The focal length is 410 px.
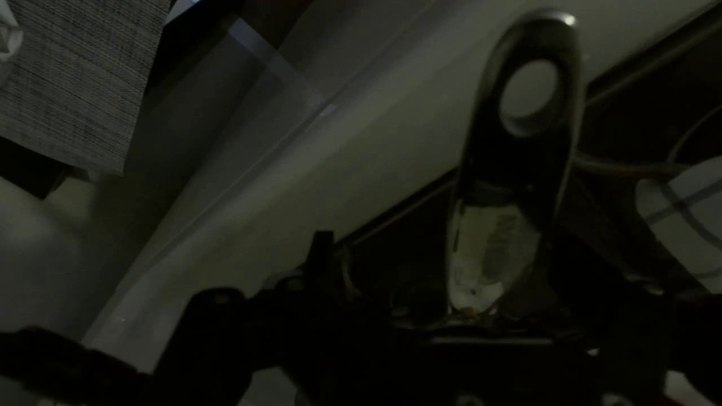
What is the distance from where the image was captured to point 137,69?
1.268 ft

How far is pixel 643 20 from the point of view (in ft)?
0.582

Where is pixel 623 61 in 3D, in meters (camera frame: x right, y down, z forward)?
(0.119, -0.066, 0.191)

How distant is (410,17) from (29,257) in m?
0.532

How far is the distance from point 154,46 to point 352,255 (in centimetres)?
26.9

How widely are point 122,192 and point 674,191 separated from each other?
0.655m

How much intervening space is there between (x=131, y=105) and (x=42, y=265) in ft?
0.825

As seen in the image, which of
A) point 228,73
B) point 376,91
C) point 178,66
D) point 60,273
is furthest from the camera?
point 228,73

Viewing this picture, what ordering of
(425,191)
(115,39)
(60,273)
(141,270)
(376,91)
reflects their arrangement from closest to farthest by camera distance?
(376,91)
(425,191)
(141,270)
(115,39)
(60,273)

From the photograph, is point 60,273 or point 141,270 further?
point 60,273

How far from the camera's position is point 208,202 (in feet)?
1.057

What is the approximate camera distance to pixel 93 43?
374mm

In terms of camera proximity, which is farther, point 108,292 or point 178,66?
point 178,66

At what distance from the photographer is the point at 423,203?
9.97 inches

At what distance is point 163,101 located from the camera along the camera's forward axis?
74.6 cm

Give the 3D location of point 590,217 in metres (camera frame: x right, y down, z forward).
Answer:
(0.135, 0.008, 0.248)

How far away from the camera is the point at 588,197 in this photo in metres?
0.237

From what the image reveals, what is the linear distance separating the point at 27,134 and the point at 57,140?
1.27 inches

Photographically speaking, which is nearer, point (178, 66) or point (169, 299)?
point (169, 299)

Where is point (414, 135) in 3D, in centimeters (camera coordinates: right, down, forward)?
(2.7, -3.7, 21.9)

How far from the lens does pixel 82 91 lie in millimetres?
406

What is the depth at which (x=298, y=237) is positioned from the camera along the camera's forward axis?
0.278 meters

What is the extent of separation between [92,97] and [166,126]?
0.329 metres
